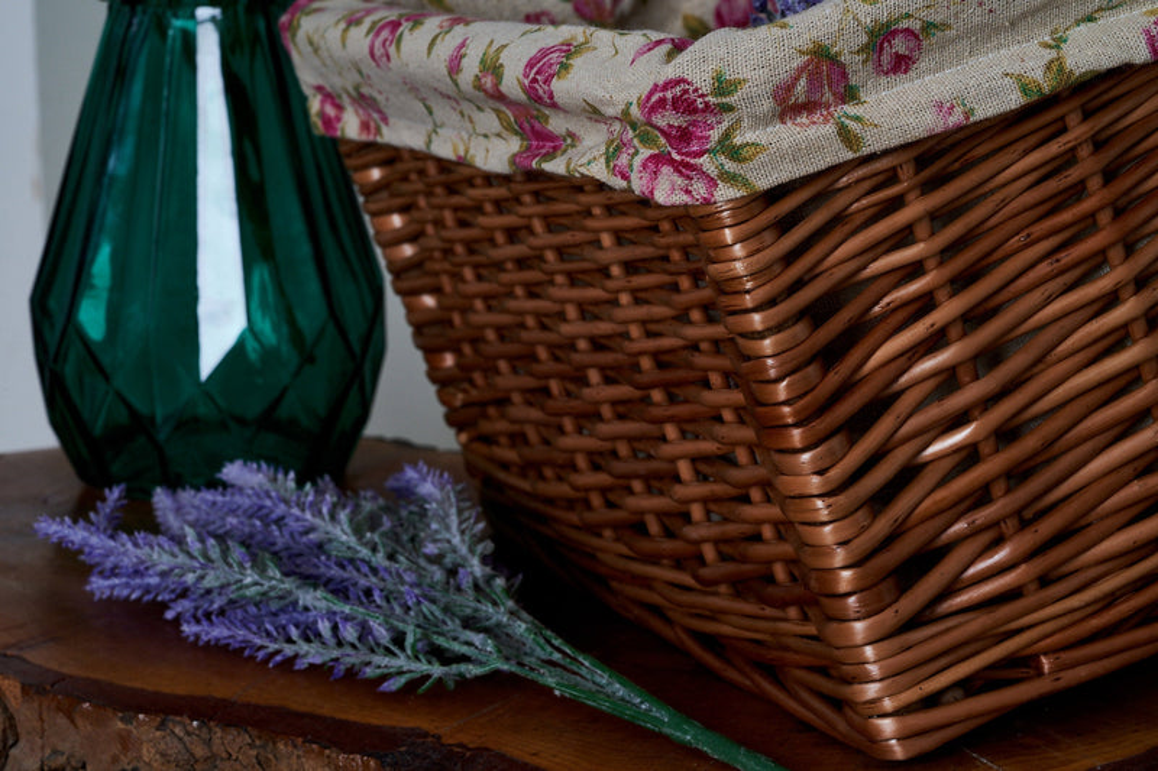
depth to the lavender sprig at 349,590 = 685 millimeters
